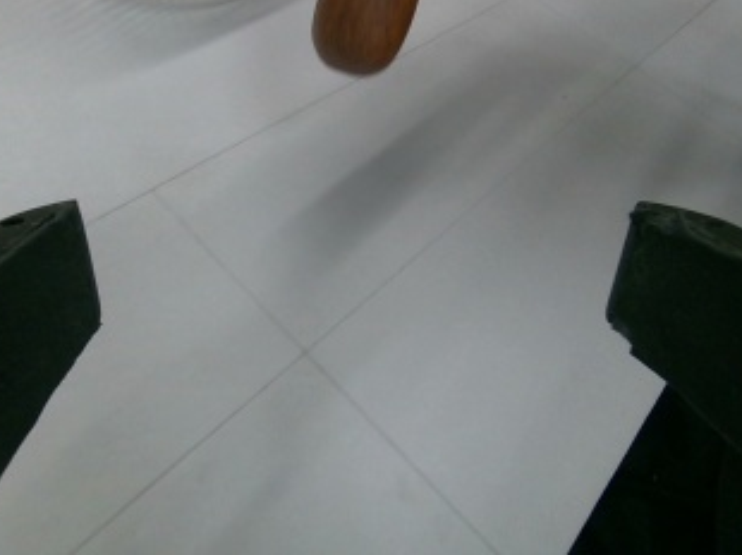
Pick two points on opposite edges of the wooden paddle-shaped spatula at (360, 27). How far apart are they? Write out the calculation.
True span ≈ 3.0 cm
Edge pixels: (314, 27), (408, 27)
Span in the image = 408 − 314 = 94 px
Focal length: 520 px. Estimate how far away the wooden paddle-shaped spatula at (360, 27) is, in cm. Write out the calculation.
Distance = focal length × true span ÷ span in the image = 520 × 3.0 ÷ 94 = 16.6 cm
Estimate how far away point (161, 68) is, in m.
0.252
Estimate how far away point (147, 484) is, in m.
0.158
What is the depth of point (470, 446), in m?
0.185
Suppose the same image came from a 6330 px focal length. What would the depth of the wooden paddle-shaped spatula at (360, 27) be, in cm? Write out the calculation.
Distance = focal length × true span ÷ span in the image = 6330 × 3.0 ÷ 94 = 202.0 cm
